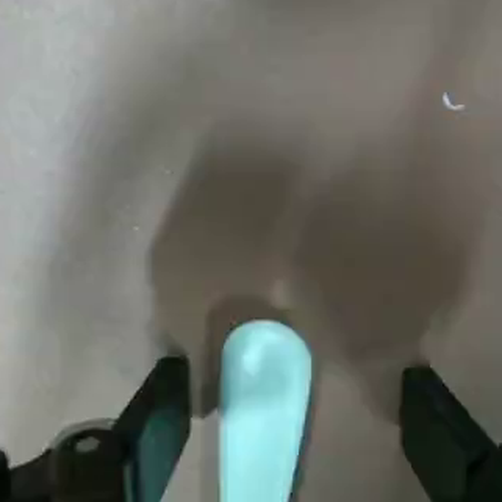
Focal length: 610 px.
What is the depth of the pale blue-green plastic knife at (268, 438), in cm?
15.1
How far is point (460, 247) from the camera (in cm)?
13.3
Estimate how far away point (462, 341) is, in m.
0.140
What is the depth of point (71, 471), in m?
0.097
